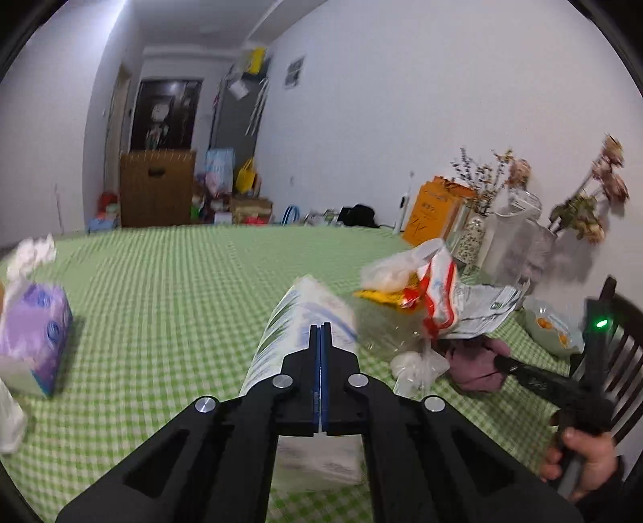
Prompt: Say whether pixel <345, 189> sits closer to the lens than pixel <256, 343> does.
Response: No.

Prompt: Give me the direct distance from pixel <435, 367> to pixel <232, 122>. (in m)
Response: 2.98

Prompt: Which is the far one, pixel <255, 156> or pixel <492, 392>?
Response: pixel <255, 156>

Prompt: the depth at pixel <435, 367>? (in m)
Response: 0.26

